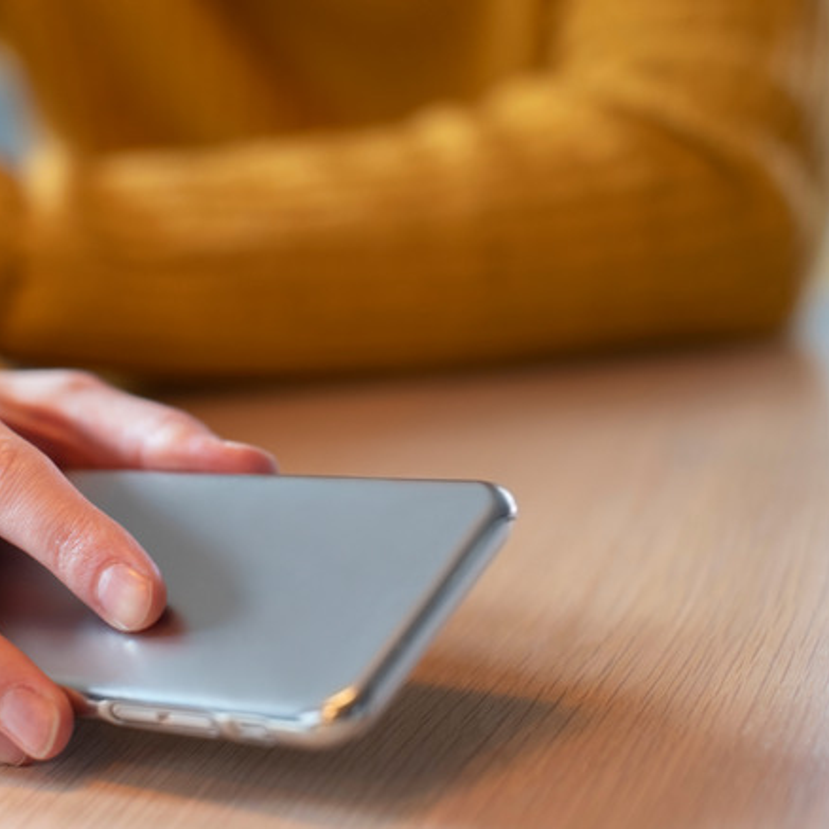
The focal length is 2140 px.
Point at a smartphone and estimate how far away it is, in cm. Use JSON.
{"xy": [256, 597], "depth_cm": 48.0}
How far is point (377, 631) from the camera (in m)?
0.45
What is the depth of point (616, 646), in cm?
53.2
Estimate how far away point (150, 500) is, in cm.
52.5
